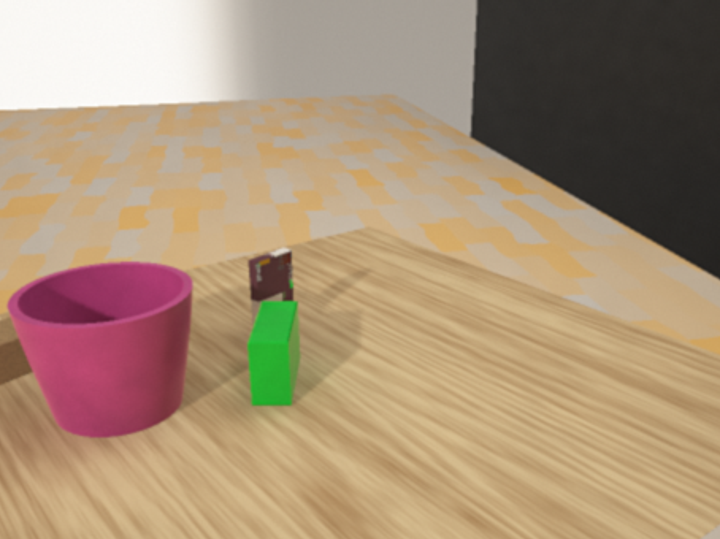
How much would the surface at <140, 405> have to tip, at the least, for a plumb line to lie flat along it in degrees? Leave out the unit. 11
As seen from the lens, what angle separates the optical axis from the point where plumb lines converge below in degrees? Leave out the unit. 70
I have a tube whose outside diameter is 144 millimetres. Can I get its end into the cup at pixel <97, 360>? no
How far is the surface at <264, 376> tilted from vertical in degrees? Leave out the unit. 0
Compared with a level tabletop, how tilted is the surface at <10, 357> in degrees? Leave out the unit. 90
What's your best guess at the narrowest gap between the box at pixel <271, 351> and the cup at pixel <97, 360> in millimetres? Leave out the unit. 31
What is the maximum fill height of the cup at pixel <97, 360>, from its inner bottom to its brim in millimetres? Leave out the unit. 58
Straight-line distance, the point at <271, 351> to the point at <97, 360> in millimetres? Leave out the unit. 87
